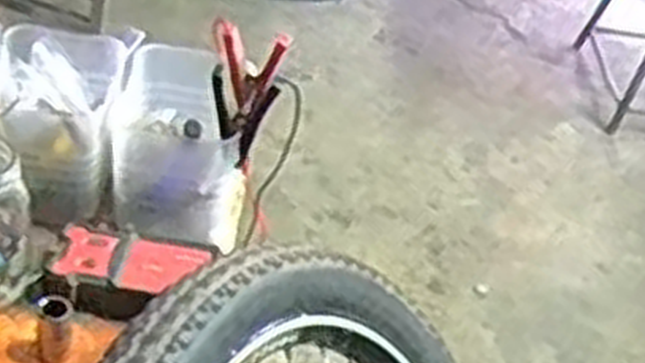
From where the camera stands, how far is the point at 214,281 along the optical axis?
67.7cm

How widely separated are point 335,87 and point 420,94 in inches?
5.22

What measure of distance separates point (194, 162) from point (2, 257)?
14.0 cm

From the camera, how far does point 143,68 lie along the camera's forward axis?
2.730ft

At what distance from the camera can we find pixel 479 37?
201.9 centimetres

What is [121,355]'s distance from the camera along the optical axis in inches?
23.64

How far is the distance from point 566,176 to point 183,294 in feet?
3.828

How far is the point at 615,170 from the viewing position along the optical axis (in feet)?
5.804

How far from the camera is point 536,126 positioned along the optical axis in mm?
1825

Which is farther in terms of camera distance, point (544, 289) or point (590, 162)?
point (590, 162)

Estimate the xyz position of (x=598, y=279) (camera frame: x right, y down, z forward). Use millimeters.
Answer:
(360, 129, 1583)

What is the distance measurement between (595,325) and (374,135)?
44.1 centimetres

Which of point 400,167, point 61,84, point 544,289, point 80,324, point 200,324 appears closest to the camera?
point 200,324

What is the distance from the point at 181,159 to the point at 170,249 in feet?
0.200

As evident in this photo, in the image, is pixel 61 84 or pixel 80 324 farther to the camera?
pixel 61 84

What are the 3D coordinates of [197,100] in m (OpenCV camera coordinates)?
(-0.089, -0.057, 0.845)

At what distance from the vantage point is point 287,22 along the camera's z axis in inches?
77.59

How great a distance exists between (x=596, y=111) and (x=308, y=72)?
1.483ft

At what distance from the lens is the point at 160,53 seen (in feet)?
2.750

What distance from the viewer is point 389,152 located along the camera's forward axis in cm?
173.1

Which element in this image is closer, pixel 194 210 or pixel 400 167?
pixel 194 210

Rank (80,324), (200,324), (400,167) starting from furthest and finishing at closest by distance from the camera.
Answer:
(400,167) → (80,324) → (200,324)

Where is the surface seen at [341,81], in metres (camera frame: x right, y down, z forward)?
(0.029, -0.154, 1.855)
